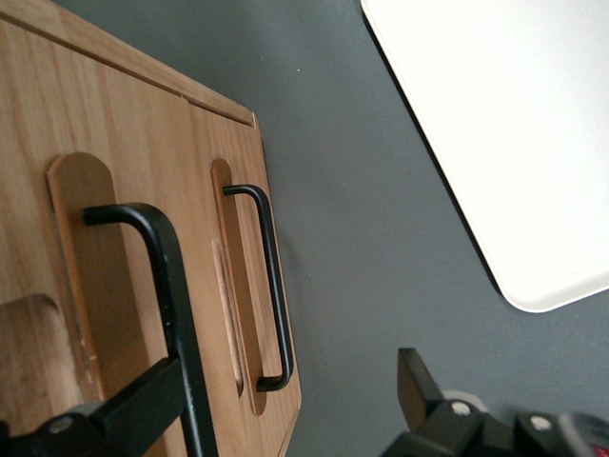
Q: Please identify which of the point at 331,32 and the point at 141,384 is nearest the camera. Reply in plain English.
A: Looking at the point at 331,32 and the point at 141,384, what sits nearer the lens is the point at 141,384.
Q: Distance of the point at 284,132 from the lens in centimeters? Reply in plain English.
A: The camera is separated from the point at 284,132 by 39.5cm.
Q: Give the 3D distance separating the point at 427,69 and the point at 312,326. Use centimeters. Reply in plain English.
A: The distance separating the point at 427,69 and the point at 312,326 is roughly 29.8cm.
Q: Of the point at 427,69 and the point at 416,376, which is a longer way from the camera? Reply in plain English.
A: Of the point at 427,69 and the point at 416,376, the more remote from the camera is the point at 427,69.
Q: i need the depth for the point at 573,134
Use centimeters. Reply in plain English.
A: In this image, the depth of the point at 573,134 is roughly 34.0cm.
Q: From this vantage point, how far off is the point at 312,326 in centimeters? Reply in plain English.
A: Measured from the camera, the point at 312,326 is 42.4cm away.
